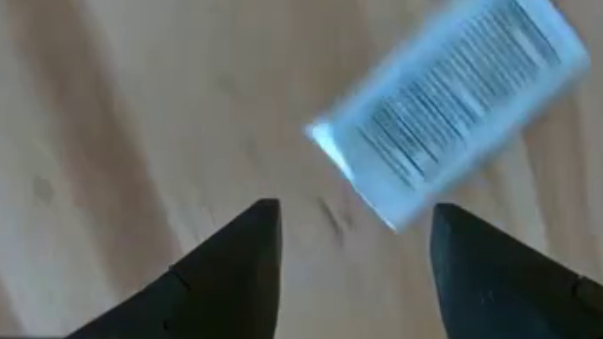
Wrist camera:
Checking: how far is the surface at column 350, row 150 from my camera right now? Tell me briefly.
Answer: About 12.3 centimeters from the camera.
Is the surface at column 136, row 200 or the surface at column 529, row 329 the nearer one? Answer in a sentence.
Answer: The closer one is the surface at column 529, row 329.
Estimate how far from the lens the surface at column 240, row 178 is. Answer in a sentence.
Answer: It's 12.4 centimeters away.
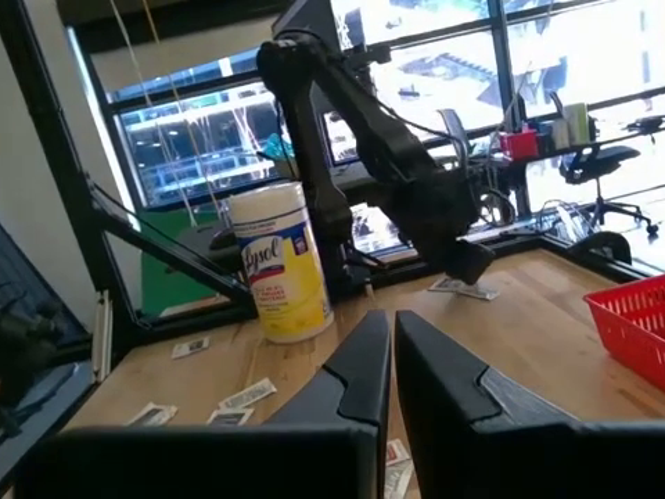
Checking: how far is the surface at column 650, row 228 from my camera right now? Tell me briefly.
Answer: About 312.7 centimeters from the camera.
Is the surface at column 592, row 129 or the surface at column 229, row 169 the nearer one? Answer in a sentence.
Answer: The closer one is the surface at column 592, row 129.
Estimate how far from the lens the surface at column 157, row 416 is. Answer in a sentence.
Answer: It's 52.4 centimeters away.
